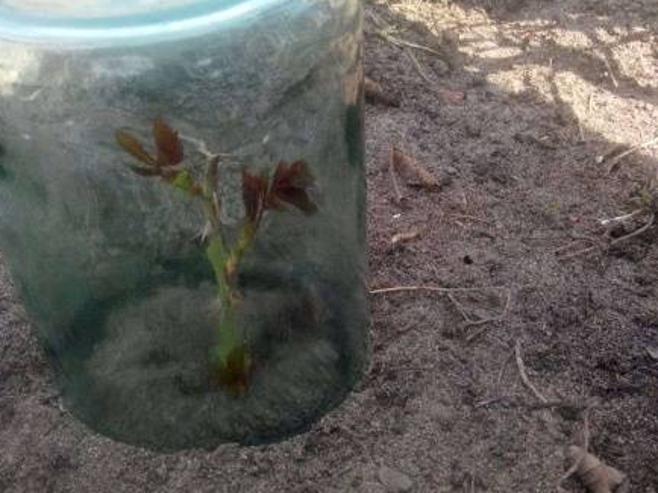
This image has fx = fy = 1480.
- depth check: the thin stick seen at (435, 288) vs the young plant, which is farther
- Looks like the thin stick.
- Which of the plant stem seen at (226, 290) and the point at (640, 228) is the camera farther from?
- The point at (640, 228), by depth.
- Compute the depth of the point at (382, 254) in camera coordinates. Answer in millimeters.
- Maybe 710 millimeters.
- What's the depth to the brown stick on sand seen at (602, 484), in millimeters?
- About 574 millimeters.
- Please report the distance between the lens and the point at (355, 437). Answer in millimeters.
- 601 millimeters from the camera.
